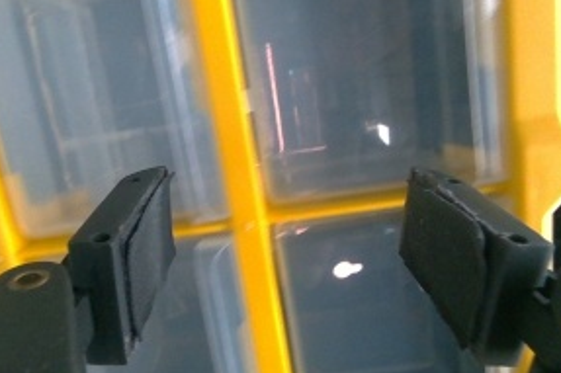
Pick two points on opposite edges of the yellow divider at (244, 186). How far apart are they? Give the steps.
Real size ≈ 1.3 cm
Endpoints: (225, 190), (262, 184)
Size in the image = √((262 - 225)² + (190 - 184)²) = 37 px
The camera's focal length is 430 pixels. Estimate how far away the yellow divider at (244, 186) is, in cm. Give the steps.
Distance = focal length · real size / size in the image = 430 · 1.3 / 37 = 15.1 cm
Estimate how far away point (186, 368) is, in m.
0.162
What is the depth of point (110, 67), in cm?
14.8
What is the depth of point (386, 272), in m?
0.160
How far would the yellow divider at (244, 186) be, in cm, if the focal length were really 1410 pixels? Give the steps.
Distance = focal length · real size / size in the image = 1410 · 1.3 / 37 = 49.5 cm
